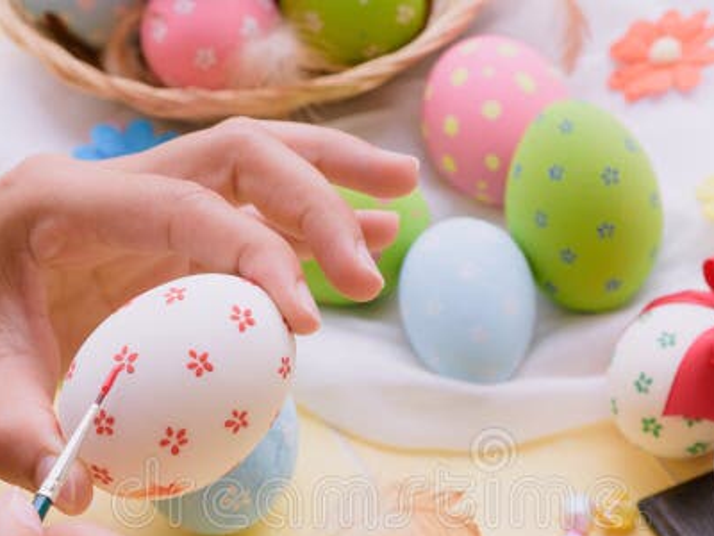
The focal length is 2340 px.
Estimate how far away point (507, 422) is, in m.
0.660
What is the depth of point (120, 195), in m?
0.578
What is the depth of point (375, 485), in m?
0.652
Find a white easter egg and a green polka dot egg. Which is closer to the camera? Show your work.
White easter egg: at (181, 385), depth ≈ 53.2 cm
Green polka dot egg: at (584, 206), depth ≈ 65.9 cm
Comparison: 53.2 < 65.9
Answer: white easter egg
